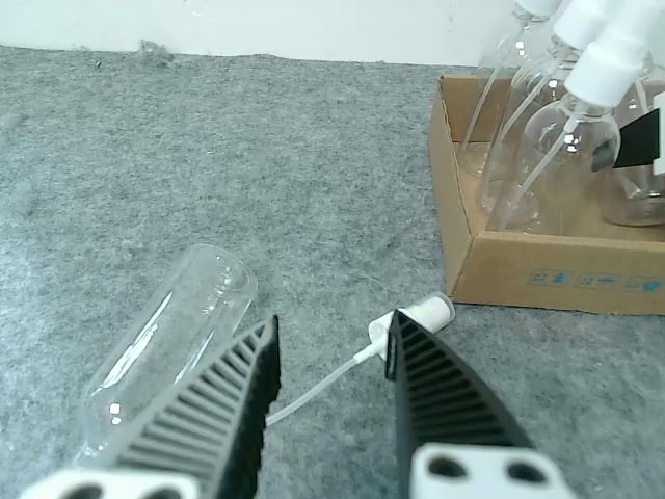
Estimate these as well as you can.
Query: Camera-to-grey carpet at x=207, y=156 range in centimetres?
Result: 35.5
Query: i need the depth for pixel x=379, y=29
Use centimetres.
Result: 42.8
Query: I need to know: is pixel x=436, y=135 nearer the camera than pixel x=113, y=350 is? (yes/no)
Result: No
Query: What distance separates pixel x=114, y=99 from the camera in centimetres?
Result: 40.9
Query: Pixel x=456, y=434 vs pixel x=247, y=19: is the first one nearer the camera? (yes/no)
Result: Yes
Query: I'd like the distance from the camera to pixel x=396, y=56. Use centimetres.
Result: 44.5
Query: Find the distance between pixel x=396, y=56 and the grey carpet at x=207, y=156. Use centimetres.
Result: 21.2
Query: What distance separates pixel x=113, y=350 from pixel x=456, y=434 in centimetres?
Result: 21.2
